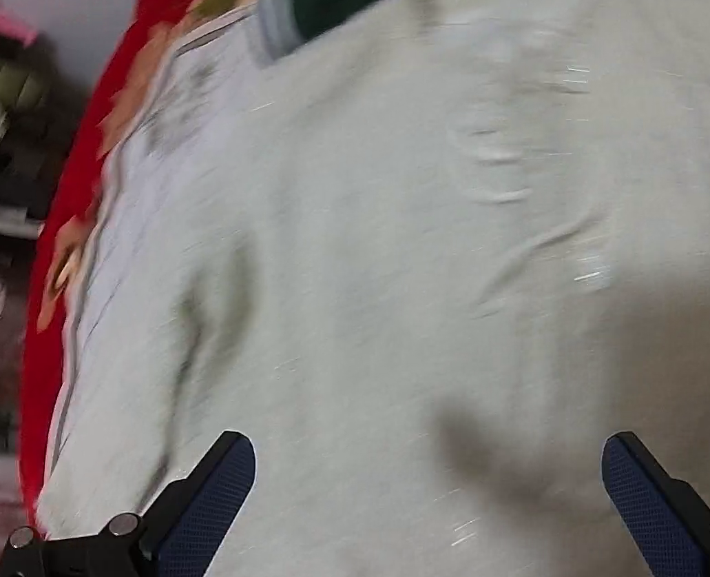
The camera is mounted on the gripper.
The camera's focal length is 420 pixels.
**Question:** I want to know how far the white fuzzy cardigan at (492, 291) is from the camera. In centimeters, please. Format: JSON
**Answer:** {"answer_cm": 20.4}

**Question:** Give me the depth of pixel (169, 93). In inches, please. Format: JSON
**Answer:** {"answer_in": 19.1}

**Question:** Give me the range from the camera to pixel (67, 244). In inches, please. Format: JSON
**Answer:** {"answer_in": 21.5}

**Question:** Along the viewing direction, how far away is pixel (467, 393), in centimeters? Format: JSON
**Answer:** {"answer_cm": 19.6}

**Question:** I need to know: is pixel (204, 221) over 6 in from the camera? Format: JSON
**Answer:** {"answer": true}

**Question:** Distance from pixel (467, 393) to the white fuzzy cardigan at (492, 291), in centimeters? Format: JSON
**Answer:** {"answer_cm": 5.3}

